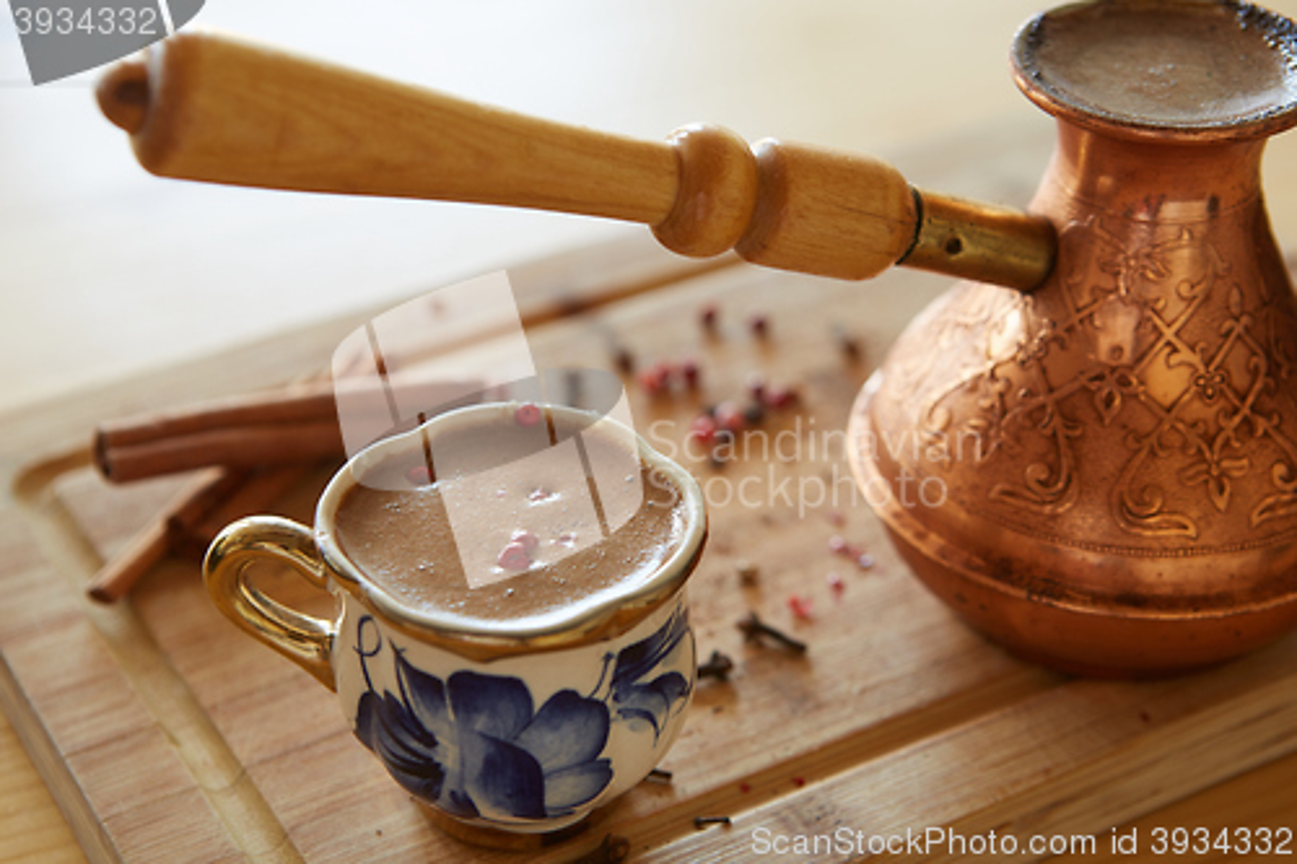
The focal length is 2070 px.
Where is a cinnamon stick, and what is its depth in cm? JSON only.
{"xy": [258, 426], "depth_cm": 47.4}
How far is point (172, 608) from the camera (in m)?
0.44
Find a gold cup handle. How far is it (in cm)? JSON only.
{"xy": [260, 605], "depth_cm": 37.3}
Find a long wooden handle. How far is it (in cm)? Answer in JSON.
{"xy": [543, 164], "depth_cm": 33.3}
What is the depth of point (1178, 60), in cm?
38.8
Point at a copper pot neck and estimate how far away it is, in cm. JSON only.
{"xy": [1153, 175], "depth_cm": 37.6}
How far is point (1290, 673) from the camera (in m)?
0.41
